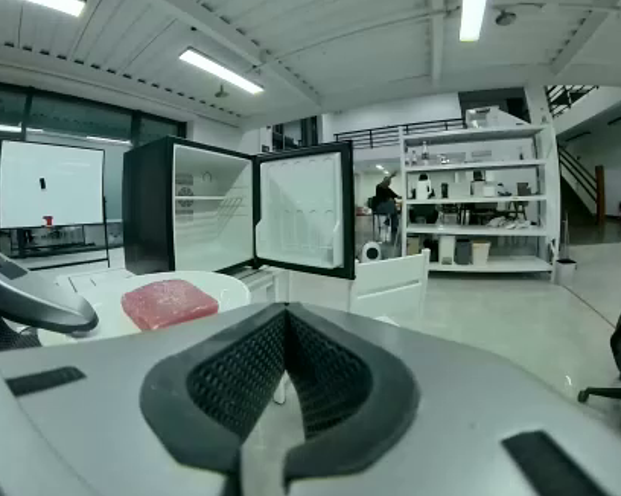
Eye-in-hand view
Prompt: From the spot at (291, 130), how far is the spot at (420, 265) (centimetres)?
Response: 445.6 centimetres

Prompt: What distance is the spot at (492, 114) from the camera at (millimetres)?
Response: 2264 millimetres

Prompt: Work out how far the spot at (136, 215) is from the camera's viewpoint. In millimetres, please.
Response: 674 millimetres

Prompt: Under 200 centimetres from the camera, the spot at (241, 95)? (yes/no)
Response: no

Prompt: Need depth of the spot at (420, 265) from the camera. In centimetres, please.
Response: 92.1 centimetres

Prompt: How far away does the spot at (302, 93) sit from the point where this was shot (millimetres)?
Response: 3040 millimetres

